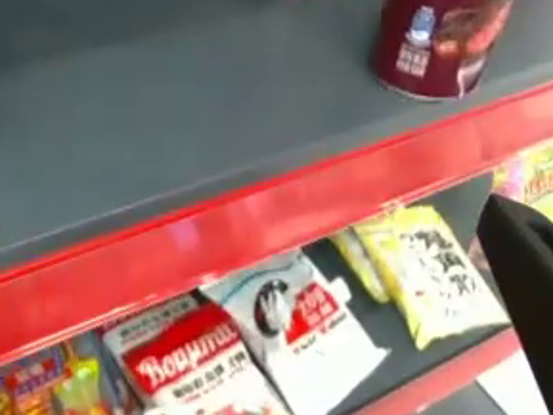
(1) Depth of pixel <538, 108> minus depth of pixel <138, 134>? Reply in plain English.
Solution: Pixel <538, 108> is more remote from the camera than pixel <138, 134> by 7cm.
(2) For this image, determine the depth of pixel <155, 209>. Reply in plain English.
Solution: The estimated depth of pixel <155, 209> from the camera is 28cm.
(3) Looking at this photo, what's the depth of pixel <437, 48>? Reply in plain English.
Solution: From where the picture was taken, pixel <437, 48> is about 35cm away.
